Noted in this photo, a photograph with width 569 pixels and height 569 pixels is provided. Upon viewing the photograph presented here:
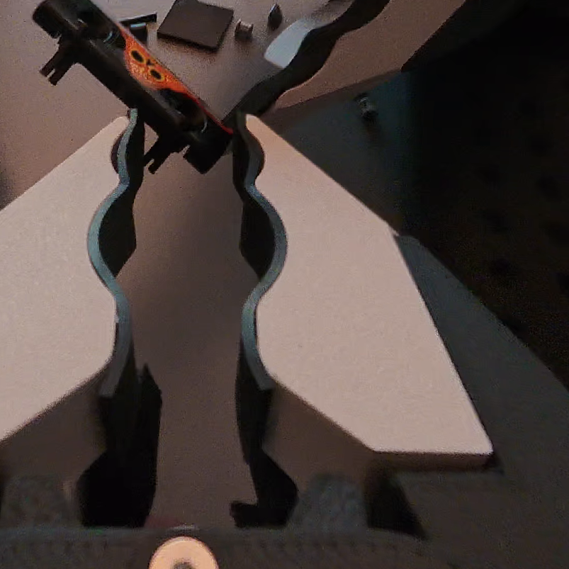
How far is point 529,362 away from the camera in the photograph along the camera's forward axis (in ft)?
0.270

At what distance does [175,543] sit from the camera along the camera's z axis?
0.056 meters

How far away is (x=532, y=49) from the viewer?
280 millimetres

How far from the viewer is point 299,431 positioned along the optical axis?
73mm

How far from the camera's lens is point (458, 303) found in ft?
0.290

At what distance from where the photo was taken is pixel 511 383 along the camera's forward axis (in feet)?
0.260

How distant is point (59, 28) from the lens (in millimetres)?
118
